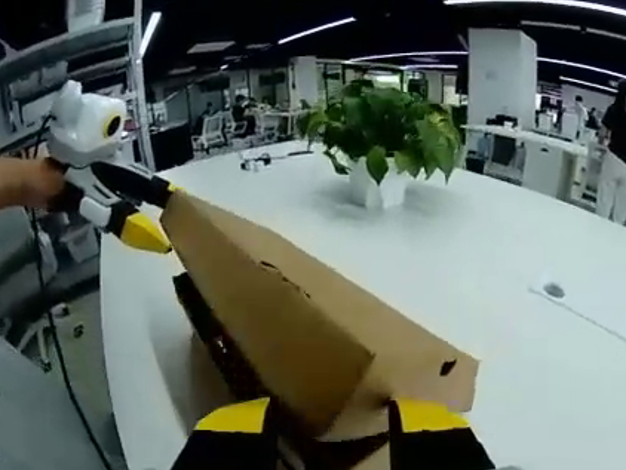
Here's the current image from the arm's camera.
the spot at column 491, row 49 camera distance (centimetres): 401.7
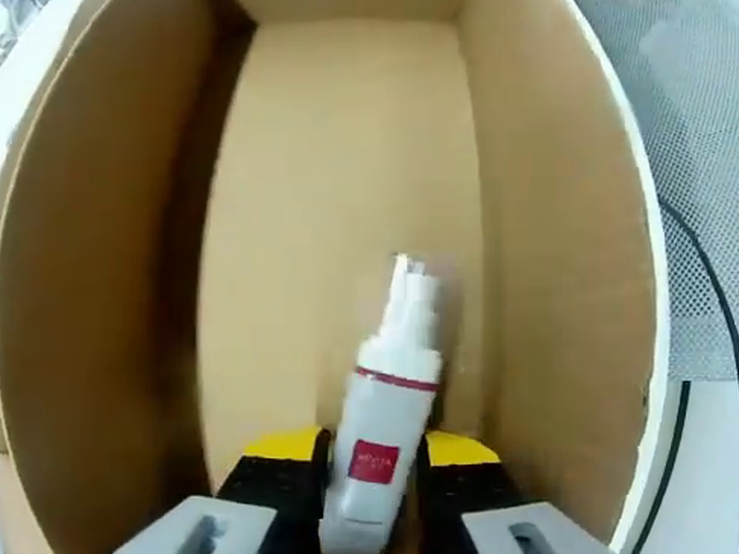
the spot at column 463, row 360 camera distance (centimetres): 12.3
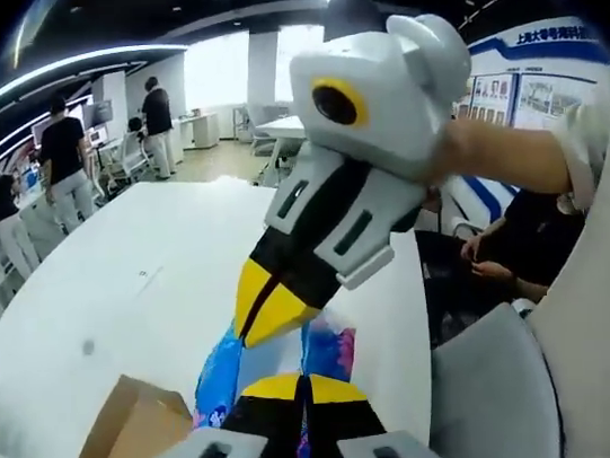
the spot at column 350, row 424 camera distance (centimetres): 5.5
